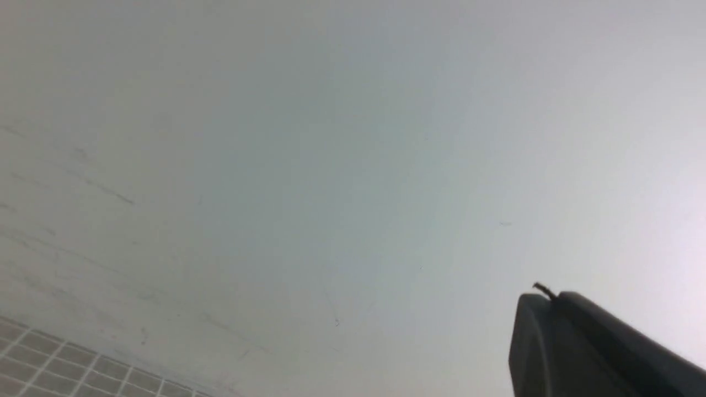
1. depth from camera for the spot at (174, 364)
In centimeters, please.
About 58.4 centimeters
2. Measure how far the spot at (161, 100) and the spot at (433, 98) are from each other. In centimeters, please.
About 25.1 centimeters
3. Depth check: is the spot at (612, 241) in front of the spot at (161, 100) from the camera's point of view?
No
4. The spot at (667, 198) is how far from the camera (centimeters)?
About 52.6 centimeters
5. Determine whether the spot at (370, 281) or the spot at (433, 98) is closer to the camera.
The spot at (433, 98)
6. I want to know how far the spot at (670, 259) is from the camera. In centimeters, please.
About 55.9 centimeters
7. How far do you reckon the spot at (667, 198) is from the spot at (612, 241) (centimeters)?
About 7.0 centimeters
